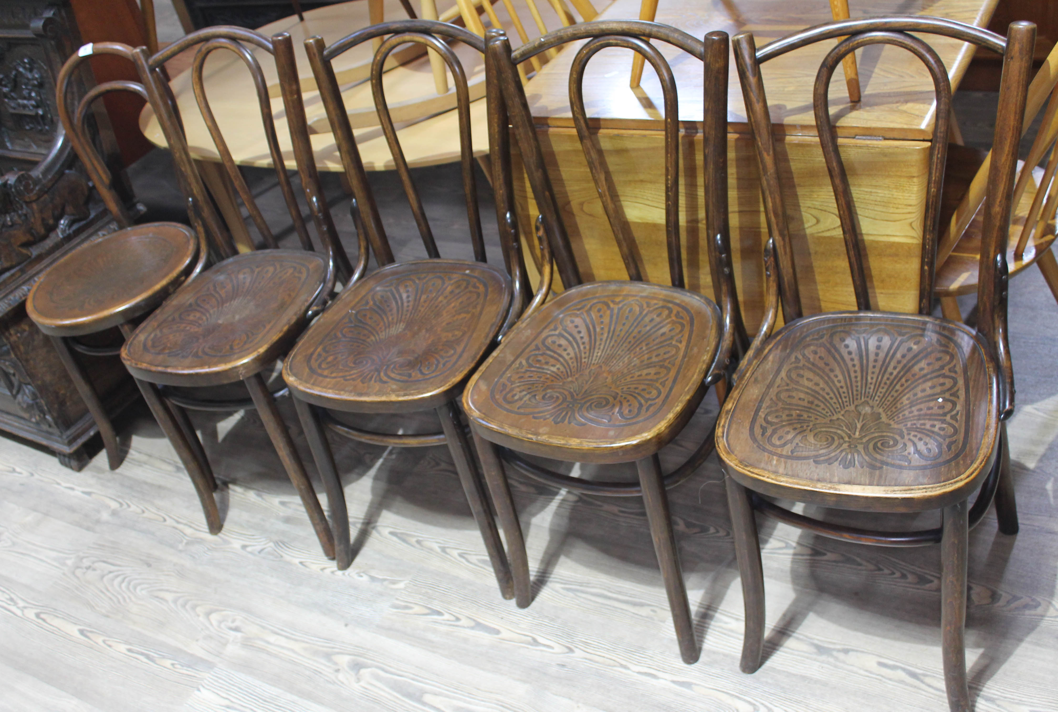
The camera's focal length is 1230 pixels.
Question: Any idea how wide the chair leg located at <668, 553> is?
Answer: 0.03 metres

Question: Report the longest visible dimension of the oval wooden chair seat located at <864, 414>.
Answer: 0.40 metres

